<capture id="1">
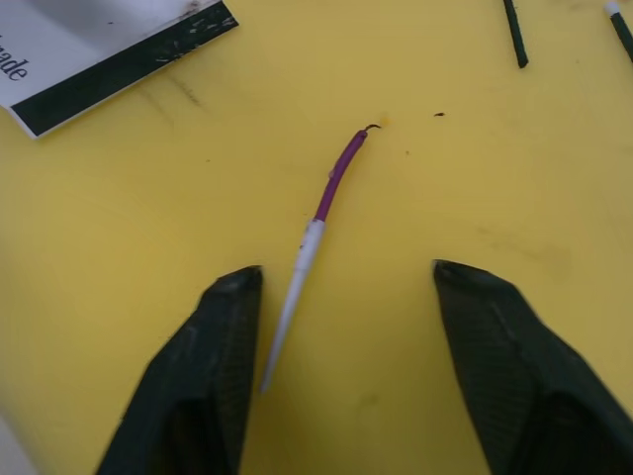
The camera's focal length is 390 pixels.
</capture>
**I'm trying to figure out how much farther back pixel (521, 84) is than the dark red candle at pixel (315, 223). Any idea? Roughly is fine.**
~36 millimeters.

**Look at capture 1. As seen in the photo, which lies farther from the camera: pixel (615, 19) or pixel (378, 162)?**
Pixel (615, 19).

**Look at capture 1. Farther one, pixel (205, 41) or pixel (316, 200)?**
Pixel (205, 41).

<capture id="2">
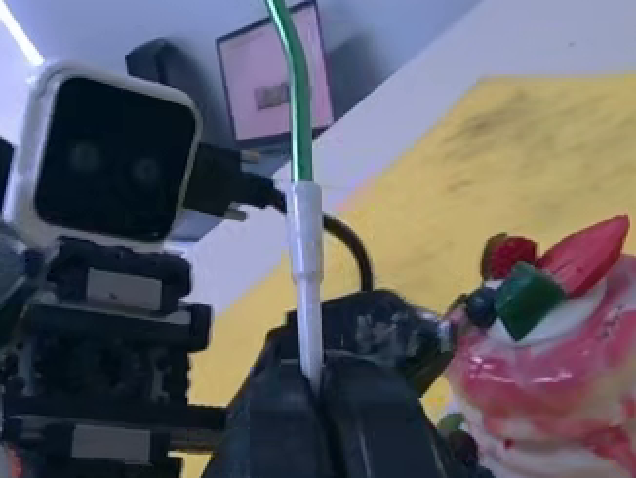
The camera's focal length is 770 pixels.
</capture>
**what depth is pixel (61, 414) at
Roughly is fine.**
~170 millimeters.

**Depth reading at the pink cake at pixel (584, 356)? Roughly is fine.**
~253 millimeters.

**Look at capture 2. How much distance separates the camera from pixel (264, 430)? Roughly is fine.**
~73 millimeters.

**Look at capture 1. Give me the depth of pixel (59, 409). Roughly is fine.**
~89 millimeters.

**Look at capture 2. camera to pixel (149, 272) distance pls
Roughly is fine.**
~188 millimeters.

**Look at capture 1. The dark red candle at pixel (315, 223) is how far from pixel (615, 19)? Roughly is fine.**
~163 millimeters.

